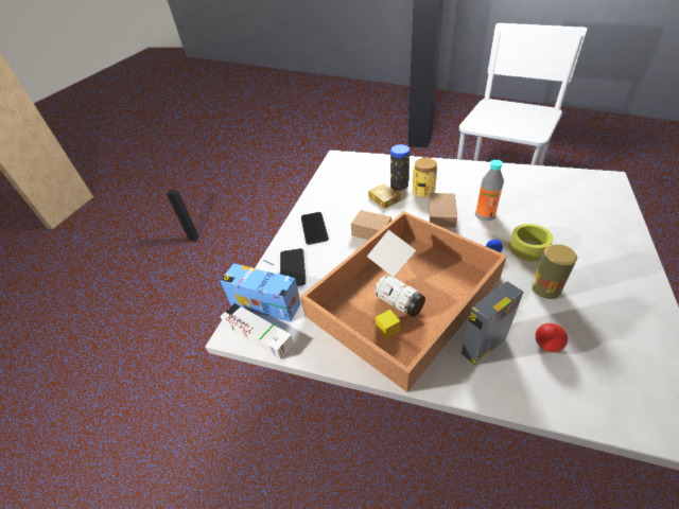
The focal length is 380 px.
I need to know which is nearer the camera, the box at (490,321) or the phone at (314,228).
box
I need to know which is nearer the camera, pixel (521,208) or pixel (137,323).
pixel (521,208)
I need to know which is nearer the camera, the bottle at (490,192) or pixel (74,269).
bottle at (490,192)
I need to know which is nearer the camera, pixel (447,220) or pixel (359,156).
pixel (447,220)
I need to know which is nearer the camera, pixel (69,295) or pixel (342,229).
pixel (342,229)
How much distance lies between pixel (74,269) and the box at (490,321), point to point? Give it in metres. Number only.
2.30
